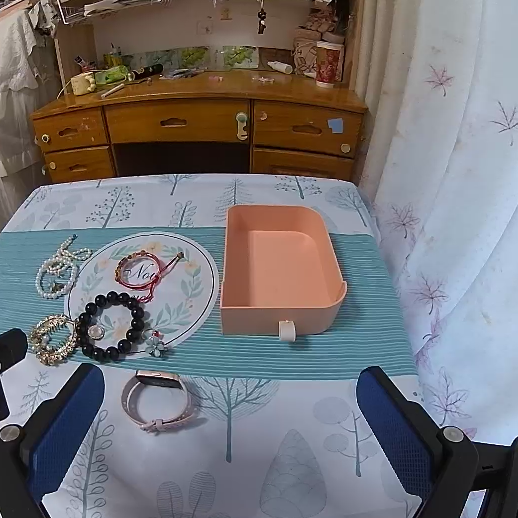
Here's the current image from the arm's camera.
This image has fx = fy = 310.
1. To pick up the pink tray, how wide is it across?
approximately 14.7 cm
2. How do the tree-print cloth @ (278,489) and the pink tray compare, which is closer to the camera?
the tree-print cloth
